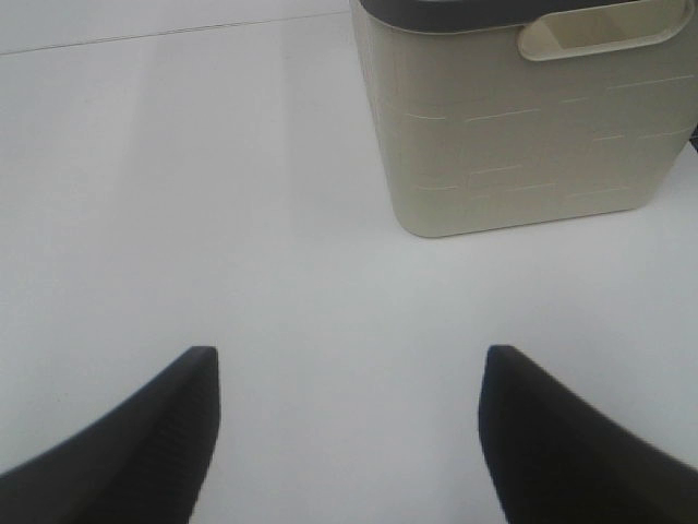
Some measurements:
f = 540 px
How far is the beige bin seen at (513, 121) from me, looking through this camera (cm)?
Approximately 33.9 cm.
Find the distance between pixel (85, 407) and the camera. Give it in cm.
The camera is 38.1 cm from pixel (85, 407).
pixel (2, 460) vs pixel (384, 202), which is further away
Pixel (384, 202) is further away.
